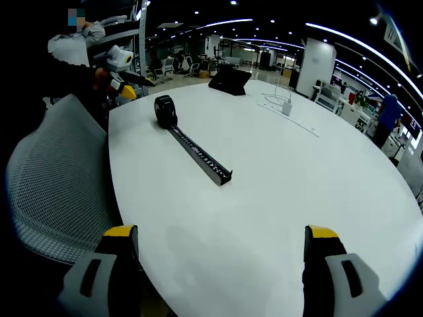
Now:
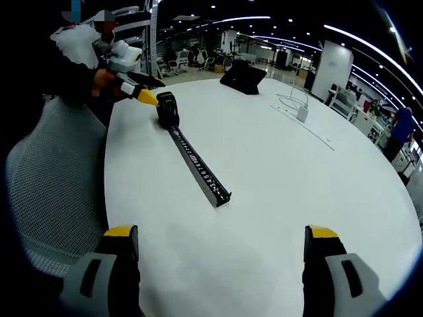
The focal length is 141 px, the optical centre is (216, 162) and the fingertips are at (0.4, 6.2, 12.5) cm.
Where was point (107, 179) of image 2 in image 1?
[114, 176]
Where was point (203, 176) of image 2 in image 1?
[209, 164]
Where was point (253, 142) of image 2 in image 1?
[245, 135]
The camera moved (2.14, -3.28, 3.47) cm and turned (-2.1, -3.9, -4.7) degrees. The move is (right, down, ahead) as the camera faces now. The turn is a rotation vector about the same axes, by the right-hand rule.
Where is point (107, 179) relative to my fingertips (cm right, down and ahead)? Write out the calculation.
Same point in image 1: (114, 176)
Lens distortion: too large to triangulate
Depth ≈ 22.3 cm
Right of the camera ≈ -22.5 cm
Down from the camera ≈ 3.7 cm
From the fingertips = (right, down, depth) − fingertips = (-22.5, 3.7, 22.3) − (0.4, 6.2, 12.5) = (-22.9, -2.5, 9.8) cm
Between the fingers? no
